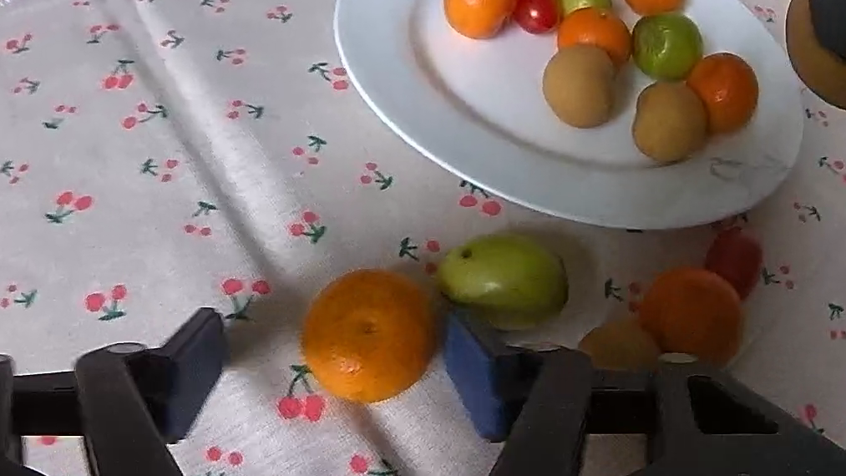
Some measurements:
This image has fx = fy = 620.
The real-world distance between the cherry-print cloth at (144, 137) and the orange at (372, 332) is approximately 12.4 cm.
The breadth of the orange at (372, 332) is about 3.4 cm.
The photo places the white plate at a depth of 22.7 cm.
